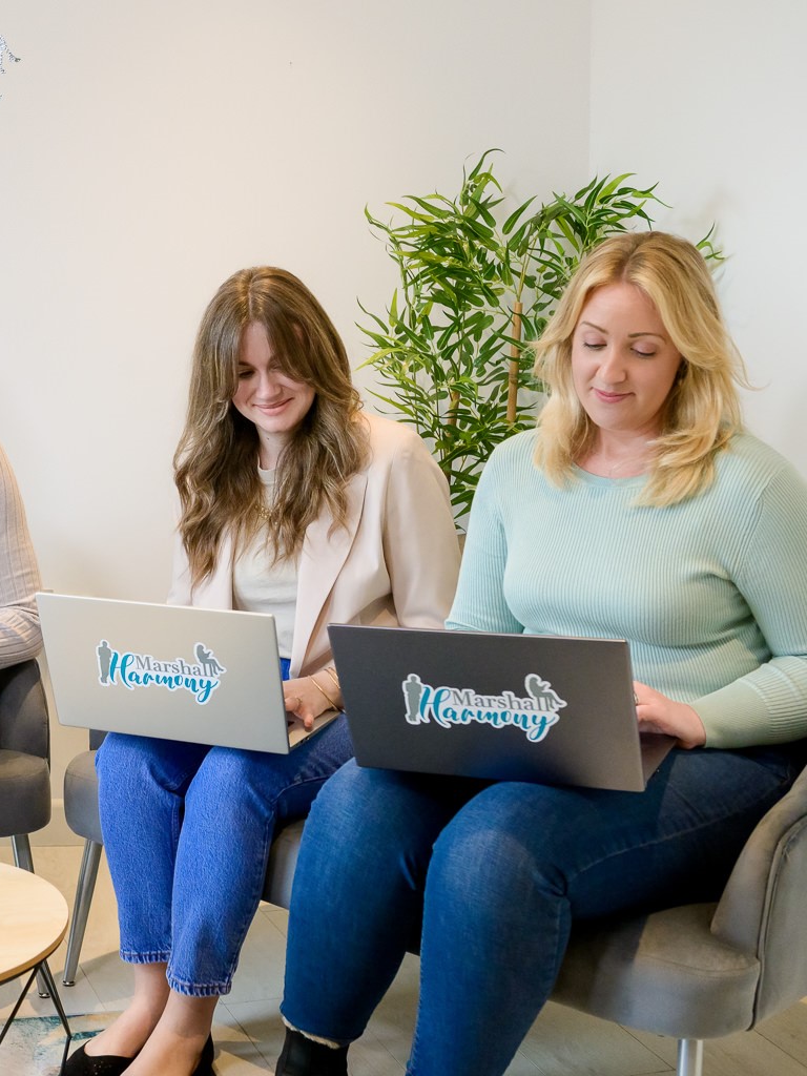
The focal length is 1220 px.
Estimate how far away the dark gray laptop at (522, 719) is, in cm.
132.8
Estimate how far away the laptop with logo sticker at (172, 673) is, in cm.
156.6
